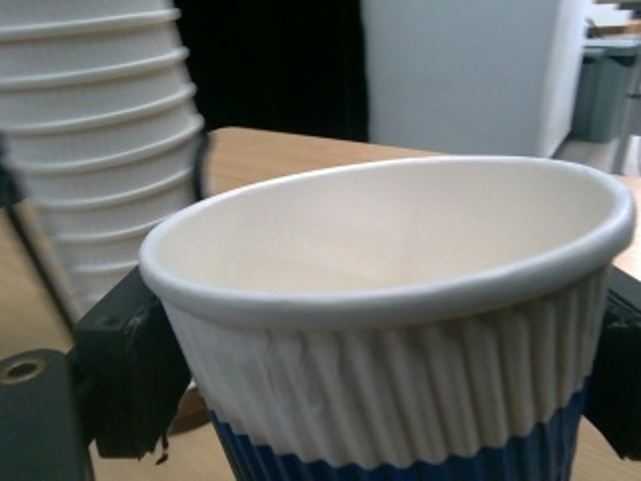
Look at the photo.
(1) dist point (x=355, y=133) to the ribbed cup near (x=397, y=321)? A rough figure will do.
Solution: The real-world distance between point (x=355, y=133) and the ribbed cup near (x=397, y=321) is approximately 197 centimetres.
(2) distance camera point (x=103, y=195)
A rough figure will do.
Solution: The camera is separated from point (x=103, y=195) by 17 centimetres.
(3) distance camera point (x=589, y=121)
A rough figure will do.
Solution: The distance between the lens and point (x=589, y=121) is 210 centimetres.
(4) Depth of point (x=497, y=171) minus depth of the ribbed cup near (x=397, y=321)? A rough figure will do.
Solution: Point (x=497, y=171) is more remote from the camera than the ribbed cup near (x=397, y=321) by 5 centimetres.
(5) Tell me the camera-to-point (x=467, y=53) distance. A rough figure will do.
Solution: Seen from the camera, point (x=467, y=53) lies at a depth of 161 centimetres.
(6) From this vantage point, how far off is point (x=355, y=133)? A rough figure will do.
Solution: Looking through the camera, point (x=355, y=133) is about 195 centimetres away.
